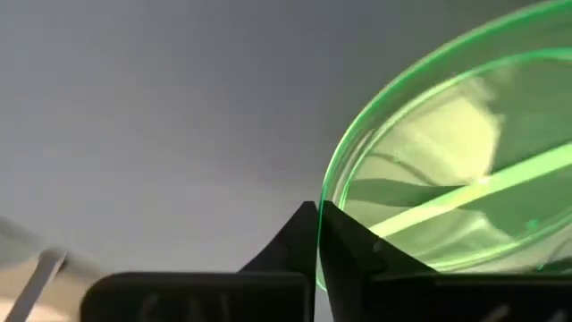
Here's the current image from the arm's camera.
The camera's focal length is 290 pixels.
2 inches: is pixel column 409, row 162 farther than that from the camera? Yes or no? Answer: Yes.
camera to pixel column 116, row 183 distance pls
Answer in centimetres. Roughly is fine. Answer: 13
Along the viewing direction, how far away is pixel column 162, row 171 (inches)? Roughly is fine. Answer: 5
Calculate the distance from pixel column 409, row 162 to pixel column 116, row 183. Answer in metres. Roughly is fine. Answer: 0.13
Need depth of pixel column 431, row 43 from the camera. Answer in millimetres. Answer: 91
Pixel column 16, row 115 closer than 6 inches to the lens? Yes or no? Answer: Yes.
